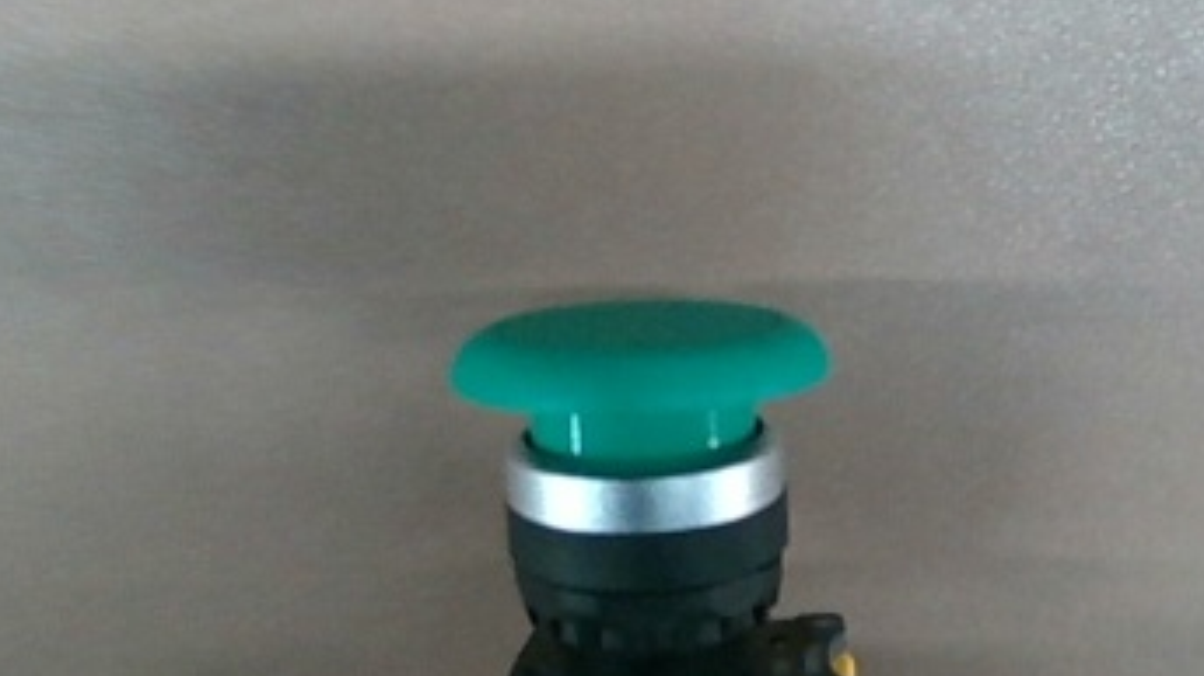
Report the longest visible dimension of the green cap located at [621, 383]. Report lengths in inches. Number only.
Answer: 1.4
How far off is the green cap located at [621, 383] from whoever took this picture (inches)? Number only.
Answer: 5.1
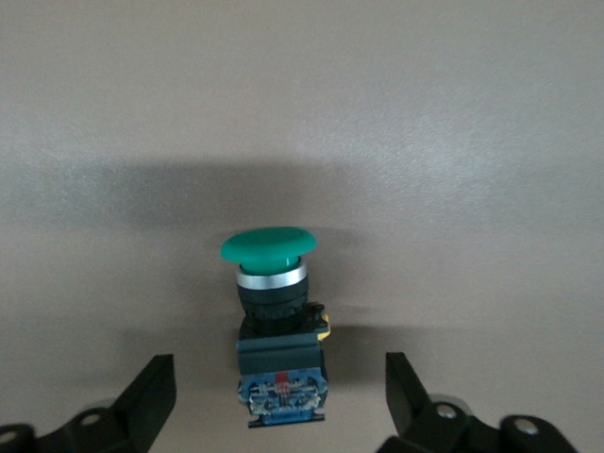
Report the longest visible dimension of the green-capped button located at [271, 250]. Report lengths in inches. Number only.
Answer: 1.4
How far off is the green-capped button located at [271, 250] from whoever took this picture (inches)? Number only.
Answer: 5.5
